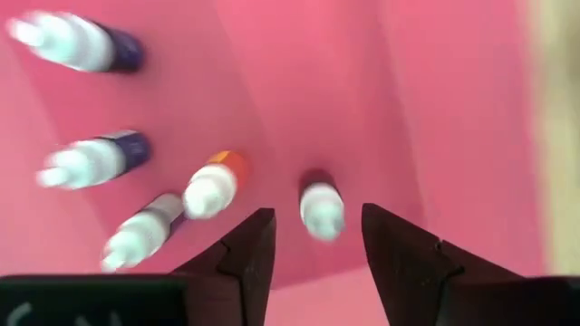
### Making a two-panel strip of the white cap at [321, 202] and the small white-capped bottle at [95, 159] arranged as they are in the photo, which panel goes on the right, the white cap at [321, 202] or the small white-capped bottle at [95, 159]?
the white cap

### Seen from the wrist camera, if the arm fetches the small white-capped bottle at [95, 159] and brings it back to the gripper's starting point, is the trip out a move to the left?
yes

